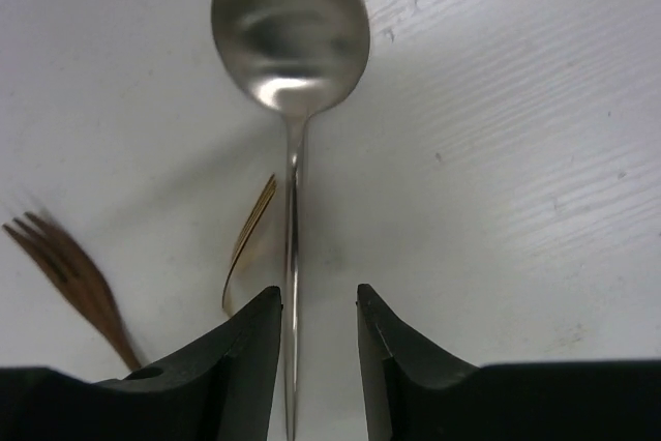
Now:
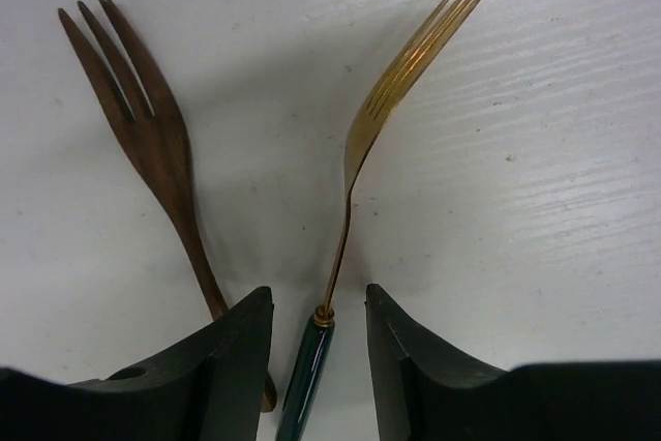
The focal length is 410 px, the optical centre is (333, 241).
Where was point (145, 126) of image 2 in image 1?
[76, 283]
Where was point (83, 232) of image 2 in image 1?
[55, 357]
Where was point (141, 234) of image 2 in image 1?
[94, 353]
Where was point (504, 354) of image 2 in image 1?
hidden
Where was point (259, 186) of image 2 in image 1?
[163, 309]
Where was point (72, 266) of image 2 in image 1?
hidden
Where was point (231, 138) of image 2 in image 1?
[135, 280]
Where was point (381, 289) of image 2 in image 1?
on the gripper
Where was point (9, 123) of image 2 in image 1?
out of view
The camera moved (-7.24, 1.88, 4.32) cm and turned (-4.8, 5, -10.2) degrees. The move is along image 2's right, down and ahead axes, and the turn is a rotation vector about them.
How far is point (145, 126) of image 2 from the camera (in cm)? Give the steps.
Same point in image 1: (76, 283)
Lens distortion: small
With the camera's turn undone = (76, 283) rotated by (4.8, -5, 10.2) degrees = (23, 198)
Shift in x = 23 - 145 = -122 px
Pixels from centre = 23 - 333 = -310 px
Depth = (focal length * move right - pixels from centre * move ahead) / shift = (410 * (-7.24) - (-310) * 4.32) / (-122) = (-2968.4 - (-1339.2)) / (-122) = -1629.2 / (-122) = 13.4 cm
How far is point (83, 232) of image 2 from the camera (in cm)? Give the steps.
Same point in image 1: (55, 357)
Lens distortion: small
With the camera's turn undone = (55, 357) rotated by (4.8, -5, 10.2) degrees = (-10, 271)
Shift in x = -10 - 83 = -93 px
Pixels from centre = -10 - 333 = -343 px
Depth = (focal length * move right - pixels from centre * move ahead) / shift = (410 * (-7.24) - (-343) * 4.32) / (-93) = (-2968.4 - (-1481.76)) / (-93) = -1486.64 / (-93) = 16.0 cm
